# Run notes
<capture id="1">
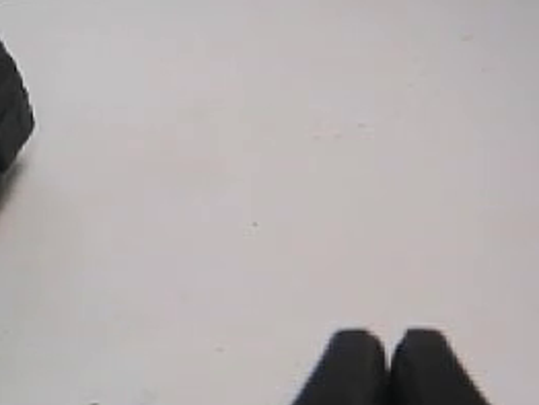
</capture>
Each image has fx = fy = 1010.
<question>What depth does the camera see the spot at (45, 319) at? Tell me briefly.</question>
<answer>The depth of the spot at (45, 319) is 425 mm.</answer>
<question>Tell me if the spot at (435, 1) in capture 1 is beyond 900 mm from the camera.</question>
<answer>no</answer>
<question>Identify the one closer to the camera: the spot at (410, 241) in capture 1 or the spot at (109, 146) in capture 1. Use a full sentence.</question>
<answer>Weighing the spot at (410, 241) in capture 1 against the spot at (109, 146) in capture 1 for camera distance, the nearer is the spot at (410, 241) in capture 1.</answer>
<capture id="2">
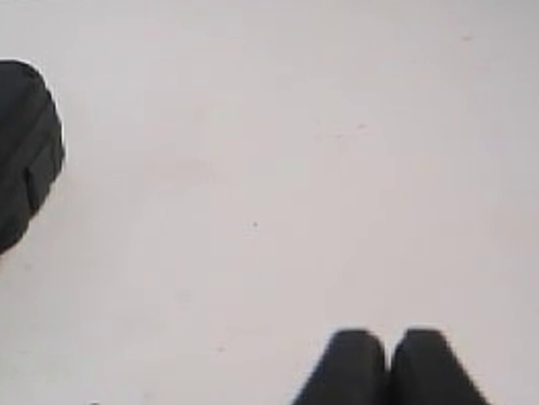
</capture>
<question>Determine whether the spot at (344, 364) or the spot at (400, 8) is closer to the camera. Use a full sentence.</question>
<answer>Of the spot at (344, 364) and the spot at (400, 8), the lower depth value goes to the spot at (344, 364).</answer>
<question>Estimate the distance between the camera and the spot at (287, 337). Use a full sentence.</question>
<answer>In this image, the depth of the spot at (287, 337) is roughly 394 mm.</answer>
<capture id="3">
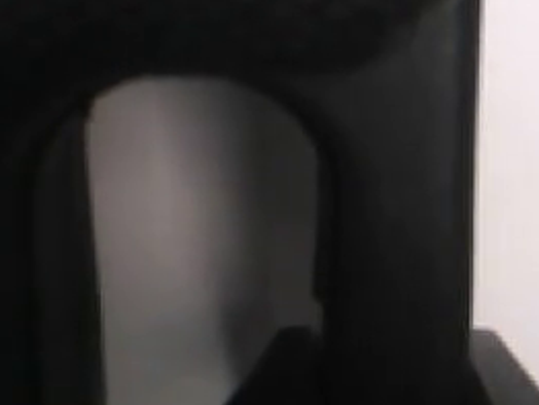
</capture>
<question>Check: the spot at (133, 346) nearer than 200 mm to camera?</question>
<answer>yes</answer>
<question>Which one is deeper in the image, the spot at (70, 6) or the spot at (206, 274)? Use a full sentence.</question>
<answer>Looking at the spot at (206, 274) and the spot at (70, 6), the one further back is the spot at (206, 274).</answer>
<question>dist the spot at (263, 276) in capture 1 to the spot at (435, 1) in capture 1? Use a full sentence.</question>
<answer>Measured in 3D, the distance from the spot at (263, 276) in capture 1 to the spot at (435, 1) in capture 1 is 268 mm.</answer>
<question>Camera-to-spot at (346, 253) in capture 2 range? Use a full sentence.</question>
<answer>The spot at (346, 253) in capture 2 lies at roughly 431 mm from the camera.</answer>
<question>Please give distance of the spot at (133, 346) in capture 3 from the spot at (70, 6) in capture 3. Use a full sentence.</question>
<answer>The straight-line distance between the spot at (133, 346) in capture 3 and the spot at (70, 6) in capture 3 is 75 mm.</answer>
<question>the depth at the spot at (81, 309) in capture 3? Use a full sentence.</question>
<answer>Measured from the camera, the spot at (81, 309) in capture 3 is 121 mm away.</answer>
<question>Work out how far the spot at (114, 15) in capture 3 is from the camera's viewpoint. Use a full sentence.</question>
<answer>The distance from the camera to the spot at (114, 15) in capture 3 is 72 mm.</answer>
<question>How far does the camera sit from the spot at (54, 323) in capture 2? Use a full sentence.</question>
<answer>The spot at (54, 323) in capture 2 lies at roughly 422 mm from the camera.</answer>
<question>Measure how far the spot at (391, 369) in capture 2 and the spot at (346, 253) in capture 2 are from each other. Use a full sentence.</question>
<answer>In the real scene, the spot at (391, 369) in capture 2 and the spot at (346, 253) in capture 2 are separated by 327 mm, point to point.</answer>
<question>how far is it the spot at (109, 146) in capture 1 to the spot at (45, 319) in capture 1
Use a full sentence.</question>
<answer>The actual distance between the spot at (109, 146) in capture 1 and the spot at (45, 319) in capture 1 is close to 130 mm.</answer>
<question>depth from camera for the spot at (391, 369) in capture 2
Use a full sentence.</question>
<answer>The depth of the spot at (391, 369) in capture 2 is 104 mm.</answer>
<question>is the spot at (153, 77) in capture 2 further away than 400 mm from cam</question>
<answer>yes</answer>
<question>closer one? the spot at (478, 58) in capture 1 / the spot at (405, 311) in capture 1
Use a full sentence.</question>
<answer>Between the spot at (478, 58) in capture 1 and the spot at (405, 311) in capture 1, the lens is nearest to the spot at (405, 311) in capture 1.</answer>
